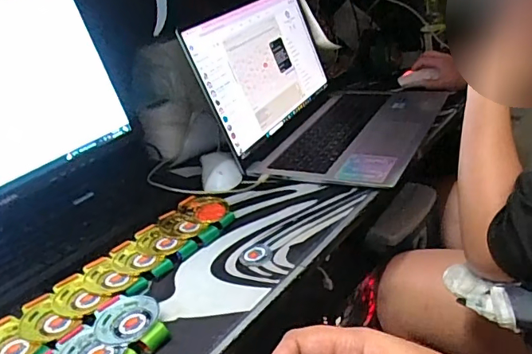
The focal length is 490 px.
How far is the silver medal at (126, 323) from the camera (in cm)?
50.0
